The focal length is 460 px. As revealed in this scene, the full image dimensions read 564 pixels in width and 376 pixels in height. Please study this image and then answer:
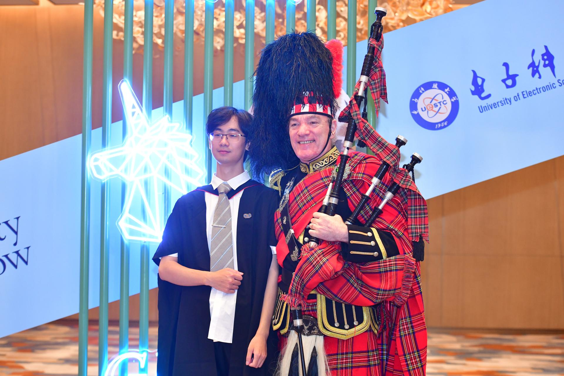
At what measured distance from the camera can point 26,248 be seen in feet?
11.8

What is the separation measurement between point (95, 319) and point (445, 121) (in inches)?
147

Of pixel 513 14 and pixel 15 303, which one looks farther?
pixel 15 303

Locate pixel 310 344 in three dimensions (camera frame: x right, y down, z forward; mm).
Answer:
(103, 566, 1680)

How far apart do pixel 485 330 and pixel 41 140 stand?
4.90 meters

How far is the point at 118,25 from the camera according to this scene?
13.6 feet

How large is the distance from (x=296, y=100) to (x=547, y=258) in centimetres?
411

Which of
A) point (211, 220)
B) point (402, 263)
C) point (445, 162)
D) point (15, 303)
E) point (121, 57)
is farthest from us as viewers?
point (121, 57)

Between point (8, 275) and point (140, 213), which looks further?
point (8, 275)

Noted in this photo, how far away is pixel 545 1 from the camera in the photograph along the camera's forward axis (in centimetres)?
312

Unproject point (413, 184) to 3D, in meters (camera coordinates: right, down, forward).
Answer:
(0.49, -0.01, 1.71)

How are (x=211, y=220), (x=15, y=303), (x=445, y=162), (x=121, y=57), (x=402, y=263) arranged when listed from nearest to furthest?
1. (x=402, y=263)
2. (x=211, y=220)
3. (x=445, y=162)
4. (x=15, y=303)
5. (x=121, y=57)

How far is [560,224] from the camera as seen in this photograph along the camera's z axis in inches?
189

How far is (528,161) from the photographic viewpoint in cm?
334

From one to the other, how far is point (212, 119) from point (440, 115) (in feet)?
5.99

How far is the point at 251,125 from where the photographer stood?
6.77 feet

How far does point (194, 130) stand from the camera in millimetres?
2807

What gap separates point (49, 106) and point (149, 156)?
2.59m

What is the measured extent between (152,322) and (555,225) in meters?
4.17

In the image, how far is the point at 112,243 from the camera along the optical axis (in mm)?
3301

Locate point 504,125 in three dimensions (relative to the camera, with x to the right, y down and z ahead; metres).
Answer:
(1.62, -0.45, 3.36)

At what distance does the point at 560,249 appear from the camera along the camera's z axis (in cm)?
479

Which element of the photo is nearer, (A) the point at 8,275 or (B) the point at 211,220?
(B) the point at 211,220
